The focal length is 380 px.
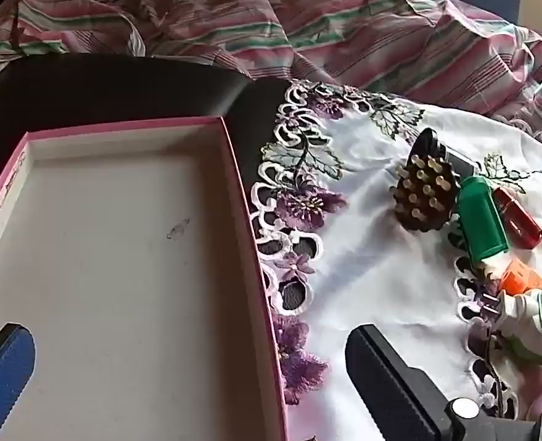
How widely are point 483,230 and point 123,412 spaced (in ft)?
0.981

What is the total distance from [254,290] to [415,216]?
15.5 centimetres

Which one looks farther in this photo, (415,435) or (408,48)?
(408,48)

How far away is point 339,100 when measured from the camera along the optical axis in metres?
0.462

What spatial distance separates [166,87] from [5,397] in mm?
447

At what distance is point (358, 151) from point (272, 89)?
5.85 inches

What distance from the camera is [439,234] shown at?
31.5cm

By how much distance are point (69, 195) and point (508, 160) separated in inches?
20.37

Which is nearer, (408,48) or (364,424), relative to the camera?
(364,424)

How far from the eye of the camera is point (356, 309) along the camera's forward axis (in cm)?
24.4

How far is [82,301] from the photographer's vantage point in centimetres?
21.3

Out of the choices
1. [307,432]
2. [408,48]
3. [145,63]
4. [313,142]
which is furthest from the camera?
[408,48]

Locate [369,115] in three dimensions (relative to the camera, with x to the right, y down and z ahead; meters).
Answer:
(0.125, -0.126, 0.445)

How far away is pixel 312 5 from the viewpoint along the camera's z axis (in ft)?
2.284

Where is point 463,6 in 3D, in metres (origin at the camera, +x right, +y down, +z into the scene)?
(0.521, -0.519, 0.760)

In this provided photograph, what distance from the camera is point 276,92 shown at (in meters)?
0.457

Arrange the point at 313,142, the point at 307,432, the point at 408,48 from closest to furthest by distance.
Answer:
the point at 307,432 < the point at 313,142 < the point at 408,48

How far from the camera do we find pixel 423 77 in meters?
0.602

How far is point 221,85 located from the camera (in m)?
0.476

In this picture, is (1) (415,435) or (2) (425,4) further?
(2) (425,4)

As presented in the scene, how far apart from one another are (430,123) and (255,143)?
25.0 cm

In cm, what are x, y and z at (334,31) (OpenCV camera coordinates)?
(14.0, -36.3, 67.3)

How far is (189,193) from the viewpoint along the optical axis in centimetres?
29.6
